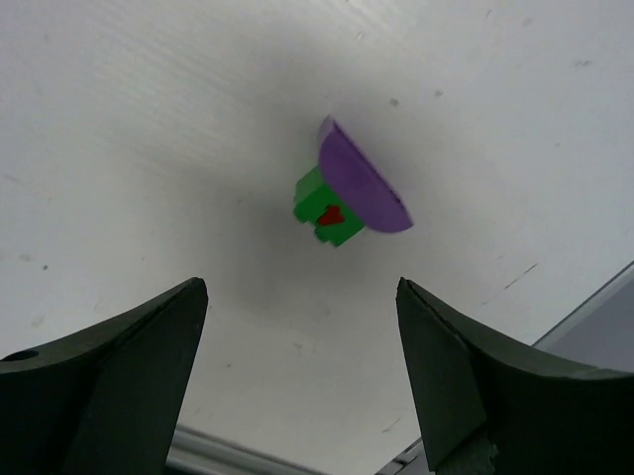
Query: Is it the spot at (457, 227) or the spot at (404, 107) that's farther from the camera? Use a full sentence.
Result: Of the spot at (457, 227) and the spot at (404, 107), the camera is farther from the spot at (457, 227).
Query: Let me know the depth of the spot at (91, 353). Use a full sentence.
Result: Along the camera's viewing axis, the spot at (91, 353) is 76 millimetres out.
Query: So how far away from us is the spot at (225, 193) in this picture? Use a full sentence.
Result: The spot at (225, 193) has a depth from the camera of 218 millimetres.
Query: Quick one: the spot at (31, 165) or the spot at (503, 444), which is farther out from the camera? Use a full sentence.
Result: From the camera's viewpoint, the farther of the spot at (503, 444) and the spot at (31, 165) is the spot at (31, 165).
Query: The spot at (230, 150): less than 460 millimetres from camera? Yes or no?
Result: Yes
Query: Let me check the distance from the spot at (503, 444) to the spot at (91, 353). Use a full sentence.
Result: As the crow flies, the spot at (503, 444) to the spot at (91, 353) is 79 millimetres.
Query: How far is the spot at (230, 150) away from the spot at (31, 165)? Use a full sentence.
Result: The distance separating the spot at (230, 150) and the spot at (31, 165) is roughly 109 millimetres.
